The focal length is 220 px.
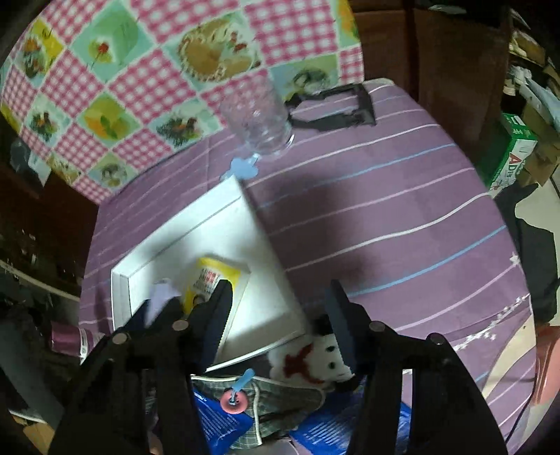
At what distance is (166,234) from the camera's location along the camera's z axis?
27.7 cm

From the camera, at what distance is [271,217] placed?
0.258 m

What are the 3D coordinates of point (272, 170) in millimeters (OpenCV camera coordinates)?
(-7, -84, 290)

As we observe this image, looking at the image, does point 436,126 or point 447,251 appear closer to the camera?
point 447,251

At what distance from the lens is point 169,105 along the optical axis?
11.64 inches

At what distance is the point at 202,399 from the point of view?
0.149 metres

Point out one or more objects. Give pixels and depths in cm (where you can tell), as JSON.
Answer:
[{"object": "yellow packet", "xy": [214, 280]}, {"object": "black stand", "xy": [336, 109]}, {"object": "clear glass", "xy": [259, 119]}, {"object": "lilac packet", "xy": [161, 298], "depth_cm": 16.4}, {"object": "checked pouch", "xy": [280, 403], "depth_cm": 13.5}, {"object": "white plush toy", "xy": [315, 357], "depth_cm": 14.4}]

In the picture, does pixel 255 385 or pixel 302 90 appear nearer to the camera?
pixel 255 385

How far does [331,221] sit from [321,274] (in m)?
0.060

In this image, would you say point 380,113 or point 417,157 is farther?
point 380,113

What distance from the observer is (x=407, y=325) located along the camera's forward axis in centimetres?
15.7

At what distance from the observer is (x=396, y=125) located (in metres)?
0.245

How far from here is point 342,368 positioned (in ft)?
0.459

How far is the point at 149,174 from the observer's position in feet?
1.408

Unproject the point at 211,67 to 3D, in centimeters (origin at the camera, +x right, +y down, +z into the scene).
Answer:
(-10.1, -25.1, 24.9)

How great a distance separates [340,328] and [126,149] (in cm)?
50.1

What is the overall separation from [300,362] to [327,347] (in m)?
0.024

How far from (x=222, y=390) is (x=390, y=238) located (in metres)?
0.218
